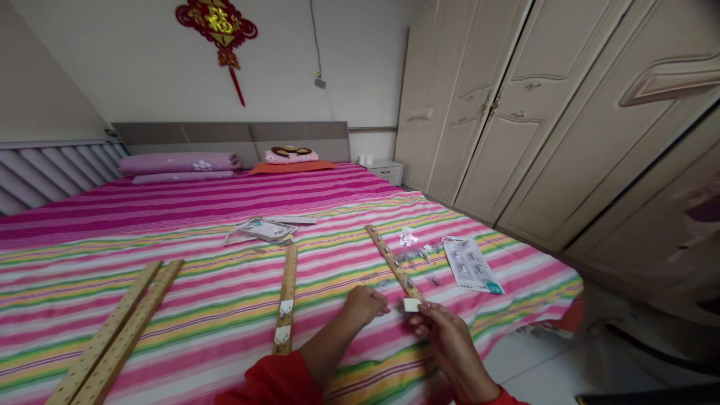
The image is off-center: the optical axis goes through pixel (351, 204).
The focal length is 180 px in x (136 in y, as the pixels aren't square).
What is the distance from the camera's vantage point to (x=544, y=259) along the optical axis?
0.539m

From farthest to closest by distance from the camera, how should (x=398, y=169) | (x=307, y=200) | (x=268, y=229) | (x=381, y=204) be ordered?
(x=398, y=169) > (x=307, y=200) > (x=381, y=204) > (x=268, y=229)

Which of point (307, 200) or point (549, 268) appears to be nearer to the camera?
point (549, 268)

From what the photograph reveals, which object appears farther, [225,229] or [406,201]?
[406,201]

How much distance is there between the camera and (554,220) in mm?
1089

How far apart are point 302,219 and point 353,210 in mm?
237

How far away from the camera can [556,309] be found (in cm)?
50.5

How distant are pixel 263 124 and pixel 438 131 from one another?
1.690 metres

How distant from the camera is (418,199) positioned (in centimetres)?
96.6

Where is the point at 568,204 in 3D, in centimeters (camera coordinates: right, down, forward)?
(125.2, 0.3, 101.9)

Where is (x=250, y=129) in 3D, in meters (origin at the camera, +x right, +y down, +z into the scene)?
(-0.992, -0.966, 1.725)

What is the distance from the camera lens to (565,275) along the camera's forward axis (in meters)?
0.506

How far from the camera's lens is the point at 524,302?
448 millimetres

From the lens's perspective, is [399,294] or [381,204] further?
[381,204]

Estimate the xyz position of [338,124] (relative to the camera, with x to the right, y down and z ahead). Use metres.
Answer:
(-0.144, -1.124, 1.874)

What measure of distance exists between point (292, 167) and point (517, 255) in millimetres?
1611

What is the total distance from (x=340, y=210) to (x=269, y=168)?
1.079m

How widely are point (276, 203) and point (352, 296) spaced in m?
0.803

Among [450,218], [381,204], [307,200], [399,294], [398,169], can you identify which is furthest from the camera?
[398,169]

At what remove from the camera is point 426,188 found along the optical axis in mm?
2145

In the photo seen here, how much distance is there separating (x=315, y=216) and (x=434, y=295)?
56.6 centimetres

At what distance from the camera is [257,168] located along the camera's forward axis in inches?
60.65

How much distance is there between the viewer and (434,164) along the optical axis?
1.899 m
